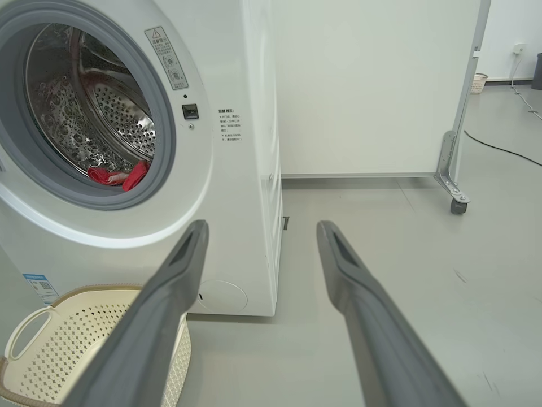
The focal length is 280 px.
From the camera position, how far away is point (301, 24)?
2.757 feet

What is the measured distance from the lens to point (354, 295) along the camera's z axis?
8.5 centimetres

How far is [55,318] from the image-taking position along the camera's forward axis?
488 millimetres

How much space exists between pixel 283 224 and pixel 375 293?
0.873m

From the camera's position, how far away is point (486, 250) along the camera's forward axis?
792 millimetres

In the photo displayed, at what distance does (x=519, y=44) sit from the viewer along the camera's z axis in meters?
2.403

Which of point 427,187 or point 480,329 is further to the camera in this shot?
point 427,187

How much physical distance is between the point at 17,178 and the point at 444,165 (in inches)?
47.82

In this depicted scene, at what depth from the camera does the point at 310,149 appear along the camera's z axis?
103.4cm

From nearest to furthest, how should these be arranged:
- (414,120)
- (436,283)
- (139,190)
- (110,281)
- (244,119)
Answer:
1. (244,119)
2. (139,190)
3. (110,281)
4. (436,283)
5. (414,120)

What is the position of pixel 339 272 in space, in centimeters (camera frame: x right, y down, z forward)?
(2.3, 2.3, 9.3)

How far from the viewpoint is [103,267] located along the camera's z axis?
545 millimetres

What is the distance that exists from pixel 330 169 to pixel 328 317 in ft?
1.963

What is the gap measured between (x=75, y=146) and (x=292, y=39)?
2.241 ft

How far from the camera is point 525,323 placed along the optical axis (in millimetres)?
581

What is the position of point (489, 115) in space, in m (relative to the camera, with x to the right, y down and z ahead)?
(1.375, -0.557, 1.849)

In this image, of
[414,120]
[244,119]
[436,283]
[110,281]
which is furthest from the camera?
[414,120]

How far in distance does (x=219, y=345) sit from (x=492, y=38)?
3104 mm

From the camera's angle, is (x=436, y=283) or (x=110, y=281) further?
(x=436, y=283)

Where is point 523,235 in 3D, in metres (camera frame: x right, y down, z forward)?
(0.735, 0.093, 0.832)

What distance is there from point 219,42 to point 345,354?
1.880 ft

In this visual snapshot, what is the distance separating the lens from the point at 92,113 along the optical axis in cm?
78.0

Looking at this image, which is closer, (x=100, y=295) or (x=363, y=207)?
(x=100, y=295)
